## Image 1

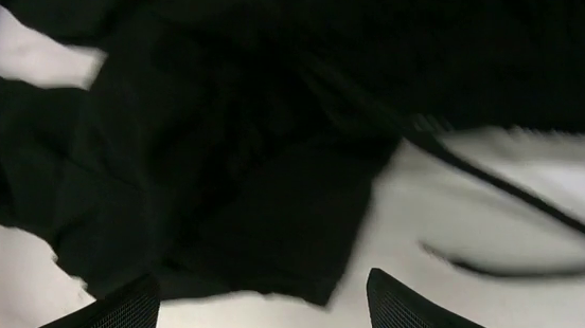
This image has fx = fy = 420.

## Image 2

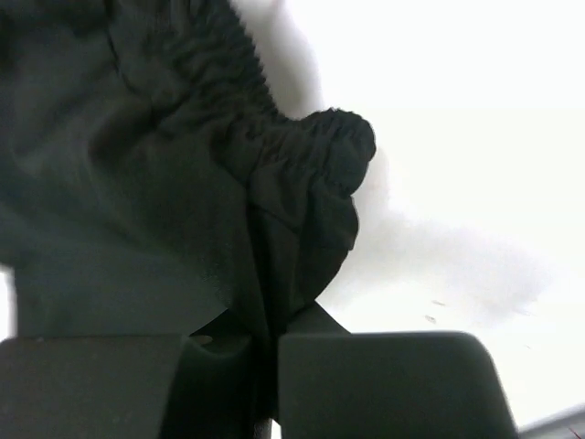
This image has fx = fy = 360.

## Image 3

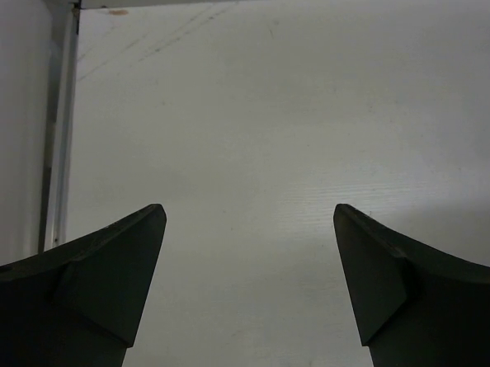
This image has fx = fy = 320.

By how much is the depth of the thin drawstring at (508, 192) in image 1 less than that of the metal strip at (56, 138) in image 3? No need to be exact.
26 cm.

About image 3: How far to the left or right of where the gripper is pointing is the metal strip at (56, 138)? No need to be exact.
28 cm left.

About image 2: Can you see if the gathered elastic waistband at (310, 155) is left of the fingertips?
No.

